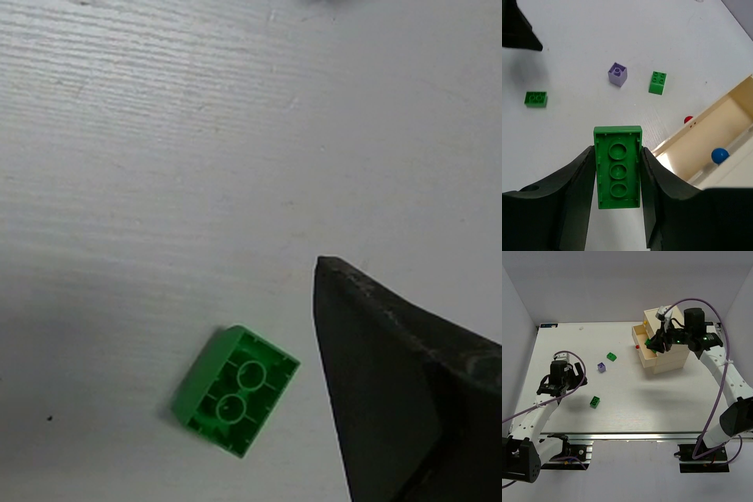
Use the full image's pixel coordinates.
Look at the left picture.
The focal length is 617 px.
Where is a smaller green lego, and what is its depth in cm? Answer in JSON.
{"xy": [234, 390], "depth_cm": 25.5}
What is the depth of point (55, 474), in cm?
25.7
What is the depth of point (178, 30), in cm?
25.5
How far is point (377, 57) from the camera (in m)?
0.281
